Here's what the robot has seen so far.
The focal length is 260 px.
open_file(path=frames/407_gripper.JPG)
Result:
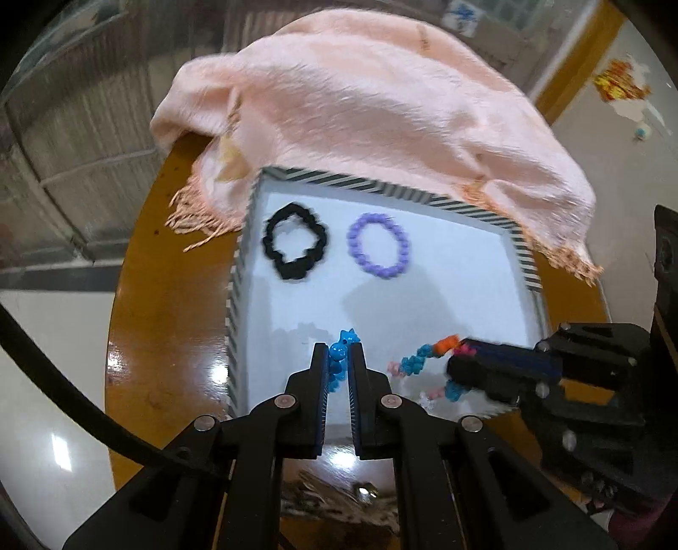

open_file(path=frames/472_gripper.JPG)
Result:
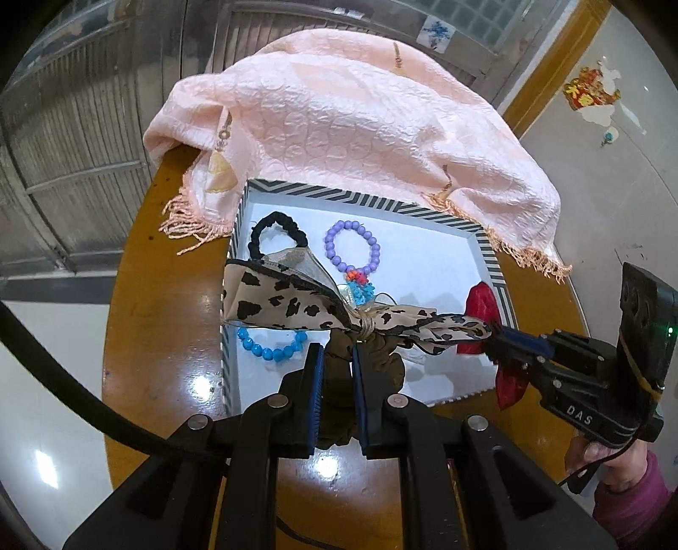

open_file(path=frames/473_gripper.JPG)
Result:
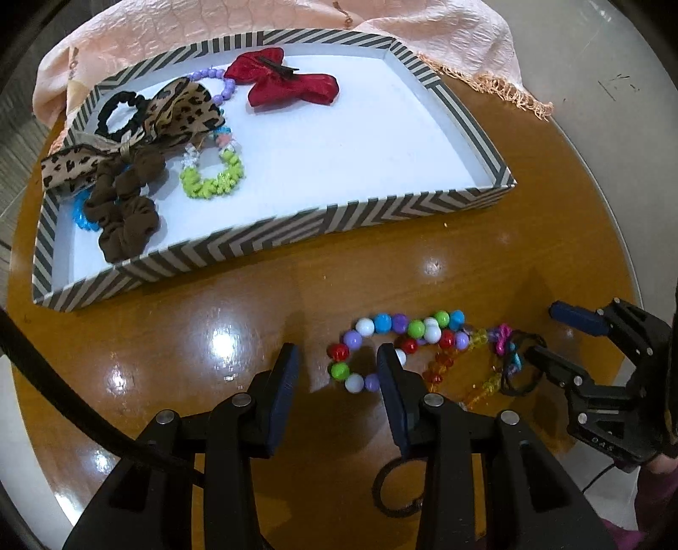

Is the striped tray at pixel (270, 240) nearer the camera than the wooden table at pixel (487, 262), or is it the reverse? striped tray
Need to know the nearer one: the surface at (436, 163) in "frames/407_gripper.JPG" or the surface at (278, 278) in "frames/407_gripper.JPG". surface at (278, 278) in "frames/407_gripper.JPG"
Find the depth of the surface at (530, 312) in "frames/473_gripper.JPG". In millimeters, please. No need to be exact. 165
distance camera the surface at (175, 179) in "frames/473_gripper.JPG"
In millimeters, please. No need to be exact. 136
